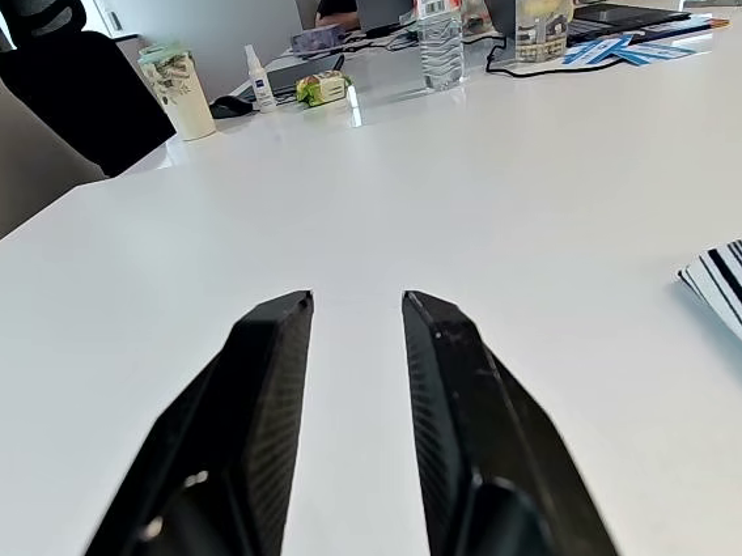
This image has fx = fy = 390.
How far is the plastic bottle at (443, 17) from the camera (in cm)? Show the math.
Real span ≈ 6.4 cm
Edge pixels: (418, 20), (461, 15)
Apparent span = √((461 - 418)² + (20 - 15)²) = 43 px
Distance from the camera = focal length · real span / apparent span = 390 · 6.4 / 43 = 58.0 cm
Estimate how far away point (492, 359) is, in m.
0.069
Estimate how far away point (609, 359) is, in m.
0.192
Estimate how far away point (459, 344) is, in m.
0.070
